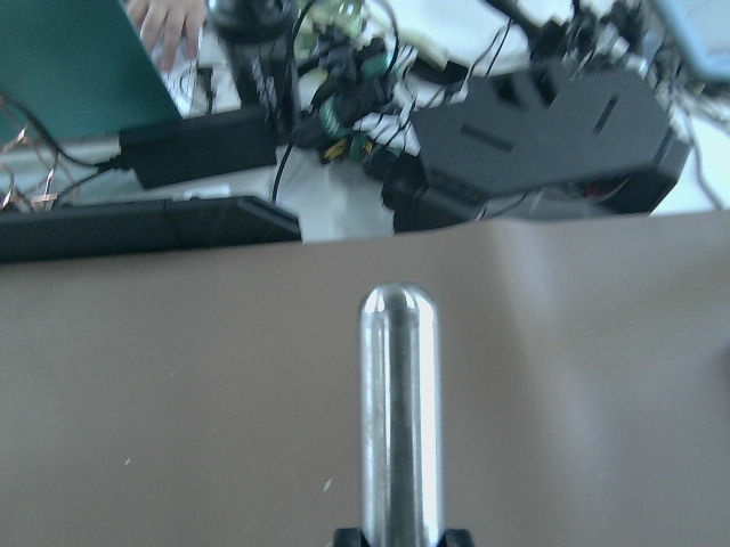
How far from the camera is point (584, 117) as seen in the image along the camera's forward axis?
0.501m

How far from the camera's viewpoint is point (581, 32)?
0.659m

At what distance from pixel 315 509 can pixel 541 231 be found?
291 mm

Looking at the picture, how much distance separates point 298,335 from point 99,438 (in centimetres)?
16.1

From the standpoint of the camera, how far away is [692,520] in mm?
351

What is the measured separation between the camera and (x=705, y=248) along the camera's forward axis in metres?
0.451

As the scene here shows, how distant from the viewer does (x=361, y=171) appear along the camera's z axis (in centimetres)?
61.9

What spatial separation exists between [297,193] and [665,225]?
377 mm

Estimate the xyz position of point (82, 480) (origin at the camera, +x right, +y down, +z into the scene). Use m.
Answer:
(-0.198, 0.143, 0.371)

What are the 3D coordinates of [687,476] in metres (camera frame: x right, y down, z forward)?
(0.222, 0.138, 0.364)

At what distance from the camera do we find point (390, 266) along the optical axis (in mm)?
452

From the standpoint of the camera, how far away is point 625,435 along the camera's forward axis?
378 millimetres

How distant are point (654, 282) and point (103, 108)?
0.557 meters

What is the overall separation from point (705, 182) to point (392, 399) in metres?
0.638

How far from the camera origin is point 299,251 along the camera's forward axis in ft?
1.514

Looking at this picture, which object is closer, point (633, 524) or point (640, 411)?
point (633, 524)

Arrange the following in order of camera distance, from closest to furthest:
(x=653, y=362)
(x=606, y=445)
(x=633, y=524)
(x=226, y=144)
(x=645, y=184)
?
(x=633, y=524) < (x=606, y=445) < (x=653, y=362) < (x=645, y=184) < (x=226, y=144)

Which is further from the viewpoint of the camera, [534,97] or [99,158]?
[99,158]

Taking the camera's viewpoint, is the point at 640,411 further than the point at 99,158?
No

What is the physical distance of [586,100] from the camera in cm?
51.1

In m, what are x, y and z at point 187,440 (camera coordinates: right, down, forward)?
(-0.129, 0.119, 0.383)

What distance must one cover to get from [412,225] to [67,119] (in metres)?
0.381

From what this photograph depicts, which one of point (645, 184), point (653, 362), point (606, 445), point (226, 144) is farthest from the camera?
point (226, 144)
